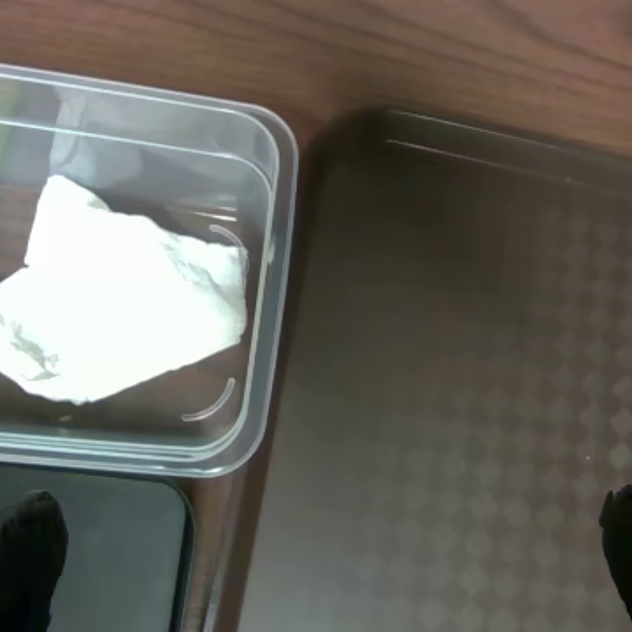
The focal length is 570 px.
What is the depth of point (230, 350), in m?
0.284
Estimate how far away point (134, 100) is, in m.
0.205
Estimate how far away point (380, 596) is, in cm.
27.1
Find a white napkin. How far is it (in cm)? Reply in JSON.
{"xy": [104, 301], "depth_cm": 26.7}
